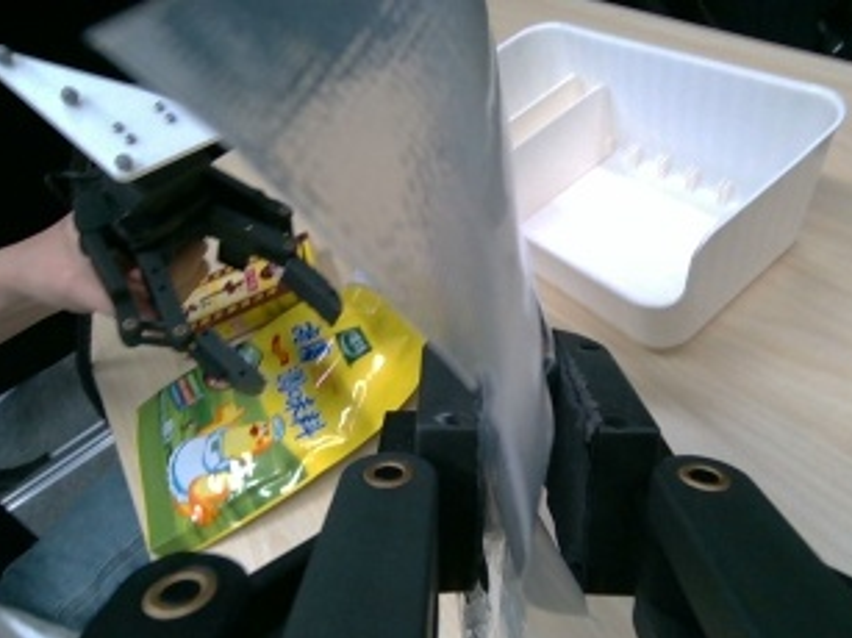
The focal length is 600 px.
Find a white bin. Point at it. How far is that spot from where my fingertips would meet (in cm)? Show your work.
Where the fingertips would meet: at (496, 379), depth ≈ 11.2 cm
White bin: at (672, 142), depth ≈ 40.6 cm
Forward = object depth − fingertip depth = 40.6 − 11.2 = 29.4 cm
Right of the fingertips ≈ 14.3 cm
Down from the fingertips ≈ -13.8 cm
Straight-line distance = √(forward² + right² + down²) = √(29.4² + 14.3² + (-13.8)²) = 35.5 cm
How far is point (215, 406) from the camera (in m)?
0.39
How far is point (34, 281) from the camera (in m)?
0.38
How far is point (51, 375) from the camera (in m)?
1.59
